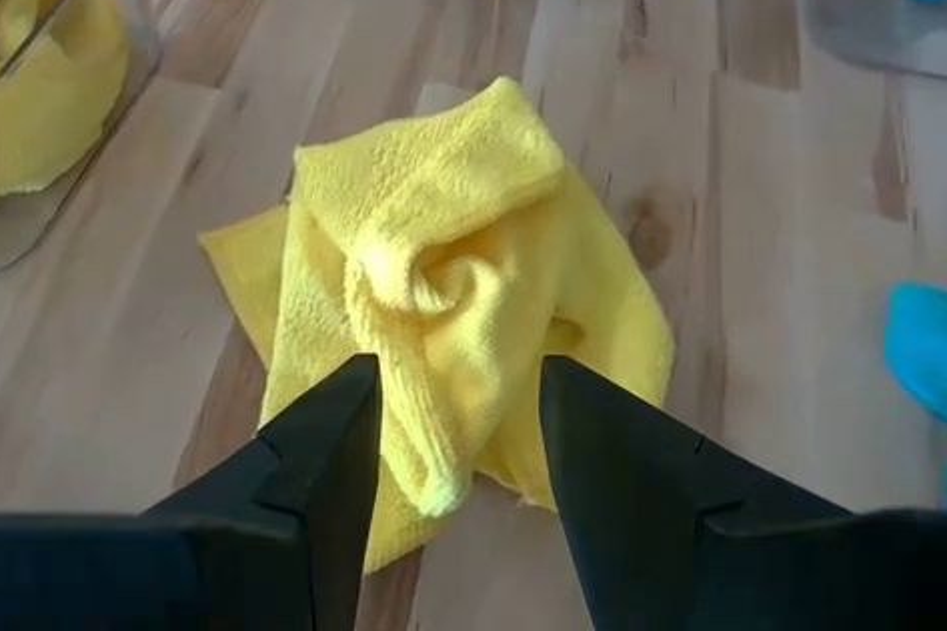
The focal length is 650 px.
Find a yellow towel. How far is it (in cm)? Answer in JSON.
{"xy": [441, 261], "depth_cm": 20.1}
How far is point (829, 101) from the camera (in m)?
0.308
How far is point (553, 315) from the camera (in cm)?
21.5
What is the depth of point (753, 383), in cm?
24.5
